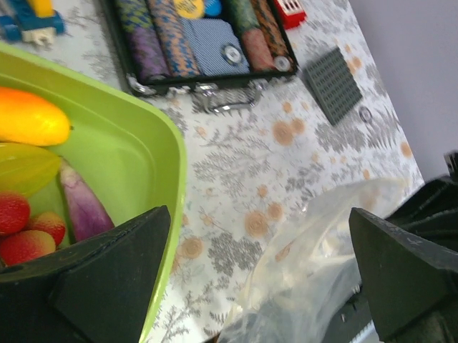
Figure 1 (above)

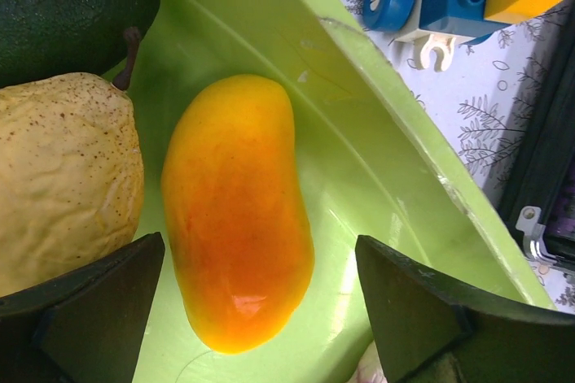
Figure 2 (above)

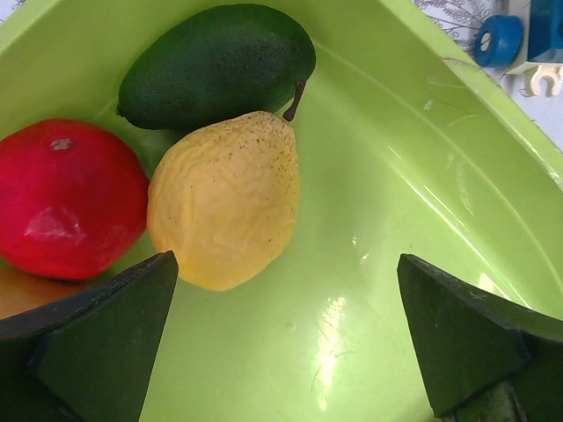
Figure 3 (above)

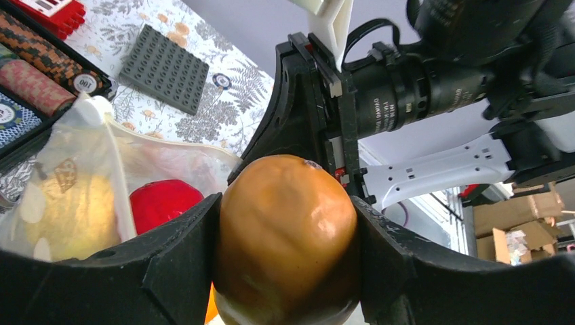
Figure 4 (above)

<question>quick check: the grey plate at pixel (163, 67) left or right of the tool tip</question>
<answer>Left</answer>
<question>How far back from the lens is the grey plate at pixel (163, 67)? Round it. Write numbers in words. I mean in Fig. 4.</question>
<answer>Forty-nine centimetres</answer>
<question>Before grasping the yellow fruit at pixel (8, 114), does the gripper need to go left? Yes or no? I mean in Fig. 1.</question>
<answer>Yes</answer>
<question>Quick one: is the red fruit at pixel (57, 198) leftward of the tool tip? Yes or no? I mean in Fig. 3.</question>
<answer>Yes</answer>
